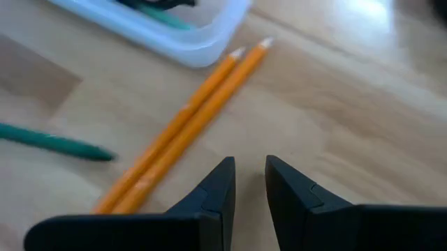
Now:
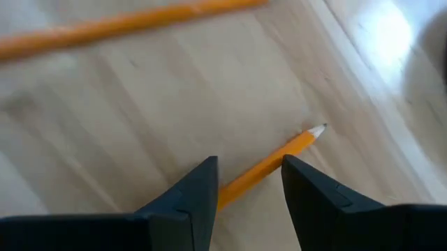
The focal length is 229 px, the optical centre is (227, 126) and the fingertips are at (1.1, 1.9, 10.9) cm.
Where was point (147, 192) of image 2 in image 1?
out of view
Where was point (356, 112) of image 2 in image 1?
[370, 108]
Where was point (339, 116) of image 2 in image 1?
[354, 120]
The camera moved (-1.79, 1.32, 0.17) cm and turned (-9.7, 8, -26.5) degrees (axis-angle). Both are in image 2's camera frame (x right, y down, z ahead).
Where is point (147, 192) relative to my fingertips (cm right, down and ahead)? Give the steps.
Match in image 1: out of view, so can't triangulate
Estimated depth: about 10.6 cm
Right of the camera = (x - centre x) * depth / focal length = (147 - 227) * 10.6 / 229 = -3.7 cm
Down from the camera = (y - centre y) * depth / focal length = (192 - 126) * 10.6 / 229 = 3.1 cm
From the fingertips = (right, down, depth) - fingertips = (-3.7, 3.1, 10.6) - (1.1, 1.9, 10.9) = (-4.8, 1.2, -0.3) cm
Between the fingers? maybe
